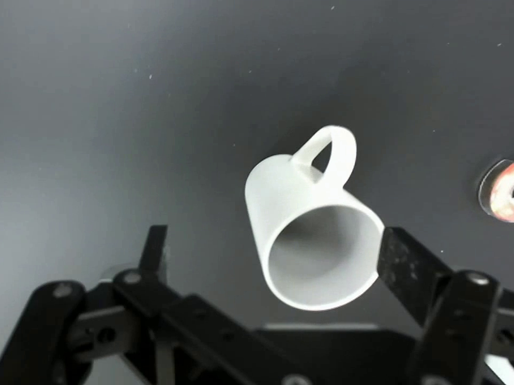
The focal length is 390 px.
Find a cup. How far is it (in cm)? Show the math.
Position in the image: (316, 228)
Endpoints: (291, 155), (342, 305)
Size in the image = √((342 - 291)² + (305 - 155)²) = 158 px
True size ≈ 12.8 cm
Depth = focal length · true size / size in the image = 390 · 12.8 / 158 = 31.6 cm
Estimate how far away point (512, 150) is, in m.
0.39
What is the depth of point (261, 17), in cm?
32.3
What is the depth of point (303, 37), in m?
0.33
